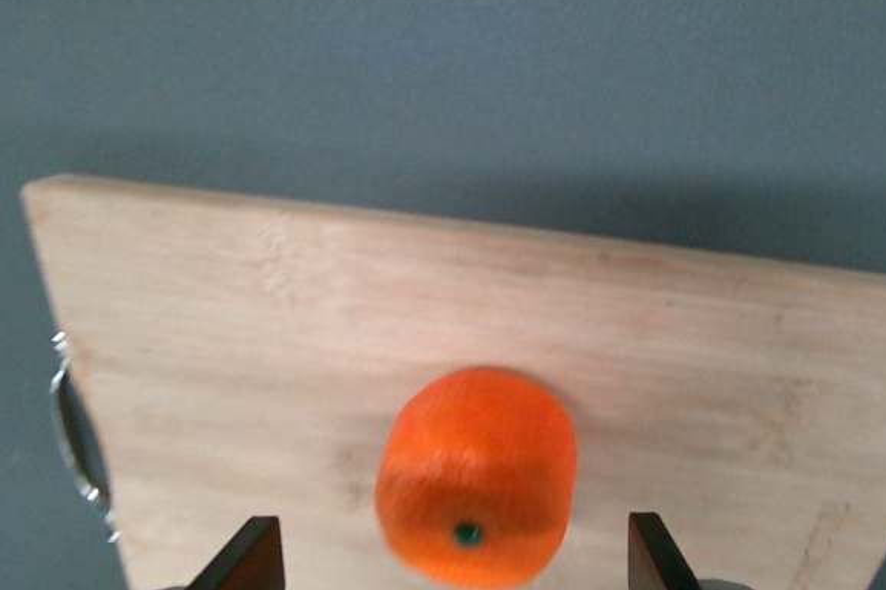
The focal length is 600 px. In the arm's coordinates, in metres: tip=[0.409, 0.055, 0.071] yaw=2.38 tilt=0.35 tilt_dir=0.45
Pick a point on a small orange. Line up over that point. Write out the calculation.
Small orange: at (475, 483)
Going straight down, the gripper lands at: (465, 520)
Offset right in the picture ≈ 0.003 m
Offset up in the picture ≈ 0.013 m
Picture right, in the arm's axes = (cos(yaw), sin(yaw)) = (cos(2.38), sin(2.38)) = (-0.724, 0.690)
Picture up, in the arm's axes = (-sin(yaw), cos(yaw)) = (-0.690, -0.724)
Move = offset right × picture right + offset up × picture up = 0.003 × (-0.724, 0.690) + 0.013 × (-0.690, -0.724) = (-0.011, -0.007) m
Goal = tip + move = (0.409, 0.055) + (-0.011, -0.007) = (0.398, 0.048) m
Length of the move = √((-0.011)² + (-0.007)²) = 0.013 m
Lined up before moving (within 0.02 m)? 0.013 < 0.02, so yes
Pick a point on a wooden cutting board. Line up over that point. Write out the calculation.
Wooden cutting board: at (771, 405)
Going straight down, the gripper lands at: (465, 520)
Offset right in the picture ≈ 0.100 m
Offset up in the picture ≈ 0.014 m
Picture right, in the arm's axes = (cos(yaw), sin(yaw)) = (cos(2.38), sin(2.38)) = (-0.724, 0.690)
Picture up, in the arm's axes = (-sin(yaw), cos(yaw)) = (-0.690, -0.724)
Move = offset right × picture right + offset up × picture up = 0.100 × (-0.724, 0.690) + 0.014 × (-0.690, -0.724) = (-0.082, 0.059) m
Goal = tip + move = (0.409, 0.055) + (-0.082, 0.059) = (0.327, 0.114) m
Length of the move = √((-0.082)² + 0.059²) = 0.101 m
Lined up before moving (within 0.02 m)? 0.101 ≥ 0.02, so no
